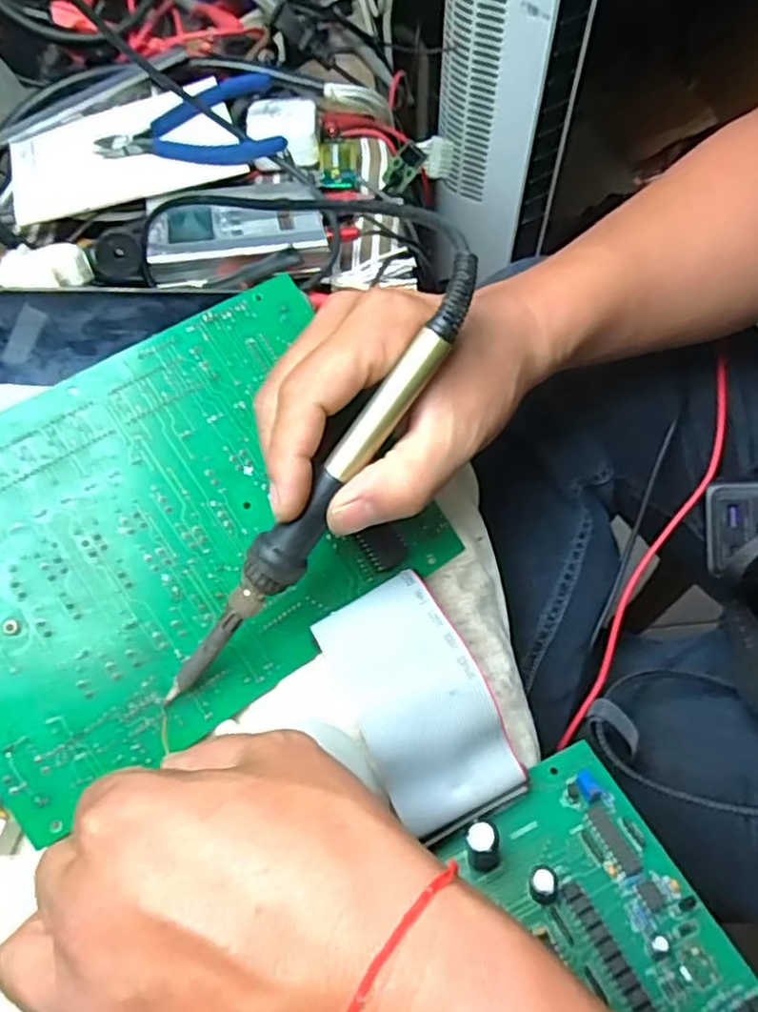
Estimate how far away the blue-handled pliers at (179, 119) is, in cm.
43.7
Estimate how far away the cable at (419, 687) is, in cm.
27.4
